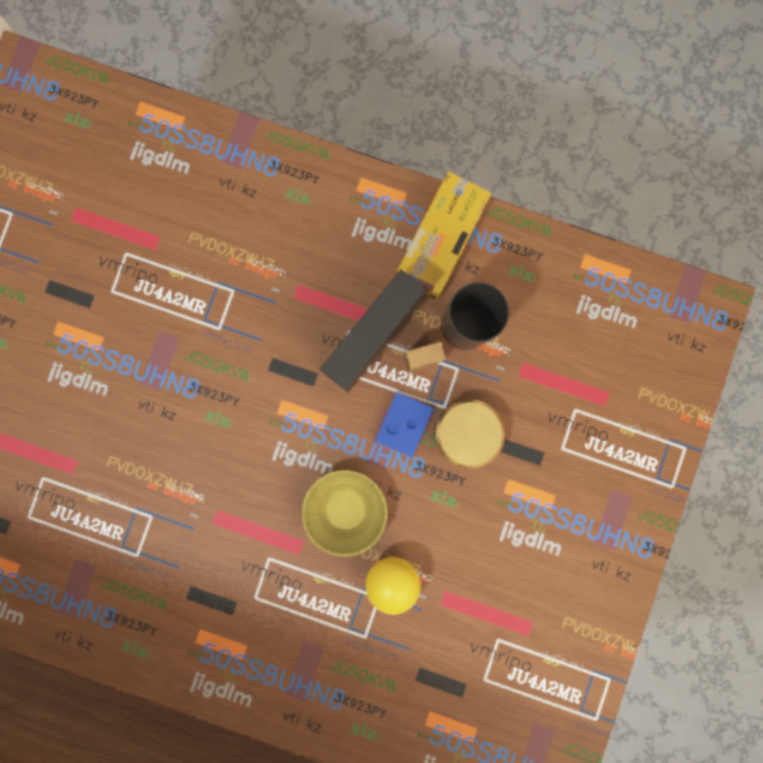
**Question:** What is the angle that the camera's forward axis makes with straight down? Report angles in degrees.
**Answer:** 3 degrees

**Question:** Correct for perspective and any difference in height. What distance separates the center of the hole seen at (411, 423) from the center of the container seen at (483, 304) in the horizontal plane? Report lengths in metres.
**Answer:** 0.14 m

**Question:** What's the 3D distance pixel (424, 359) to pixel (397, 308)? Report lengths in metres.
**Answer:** 0.07 m

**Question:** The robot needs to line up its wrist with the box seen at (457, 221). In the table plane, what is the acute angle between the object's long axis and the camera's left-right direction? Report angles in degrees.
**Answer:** 63 degrees

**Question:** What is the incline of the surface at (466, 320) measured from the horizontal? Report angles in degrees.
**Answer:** 0 degrees

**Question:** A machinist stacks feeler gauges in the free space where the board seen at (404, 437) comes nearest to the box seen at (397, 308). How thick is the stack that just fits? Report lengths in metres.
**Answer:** 0.05 m

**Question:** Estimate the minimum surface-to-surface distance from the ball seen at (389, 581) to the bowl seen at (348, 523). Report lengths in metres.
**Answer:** 0.02 m

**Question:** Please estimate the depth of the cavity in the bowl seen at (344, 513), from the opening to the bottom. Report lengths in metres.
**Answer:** 0.03 m

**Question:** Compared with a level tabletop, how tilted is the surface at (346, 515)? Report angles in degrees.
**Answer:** 0 degrees

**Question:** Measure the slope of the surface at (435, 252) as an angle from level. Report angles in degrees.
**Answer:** 0 degrees

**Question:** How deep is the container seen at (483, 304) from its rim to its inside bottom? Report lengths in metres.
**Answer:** 0.12 m

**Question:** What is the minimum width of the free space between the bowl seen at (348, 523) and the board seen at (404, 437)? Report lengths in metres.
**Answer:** 0.05 m

